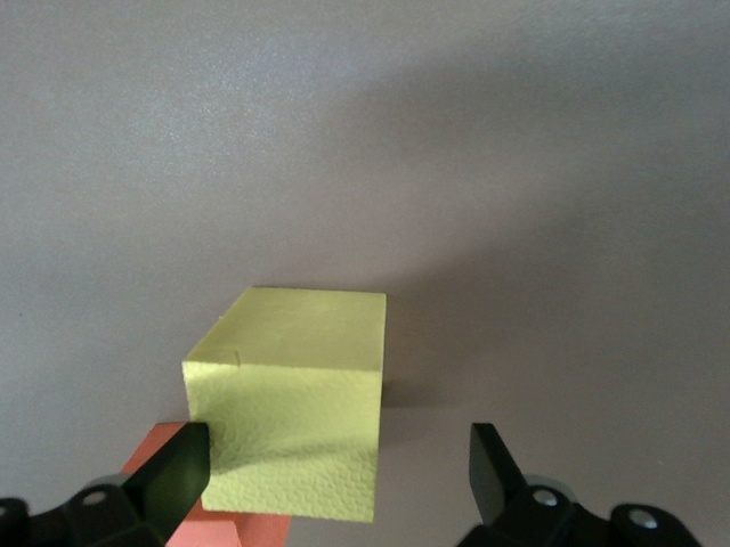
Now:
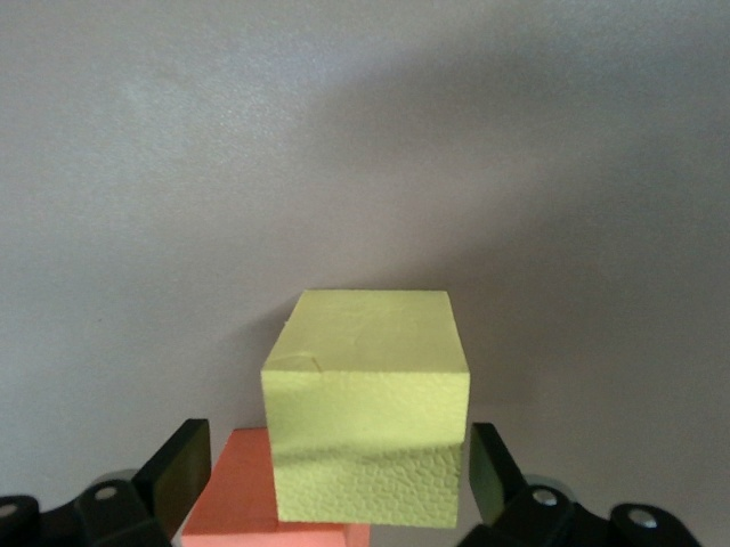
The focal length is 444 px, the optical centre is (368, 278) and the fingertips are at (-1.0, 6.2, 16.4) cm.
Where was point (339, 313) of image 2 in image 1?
[275, 311]
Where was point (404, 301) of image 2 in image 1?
[341, 301]
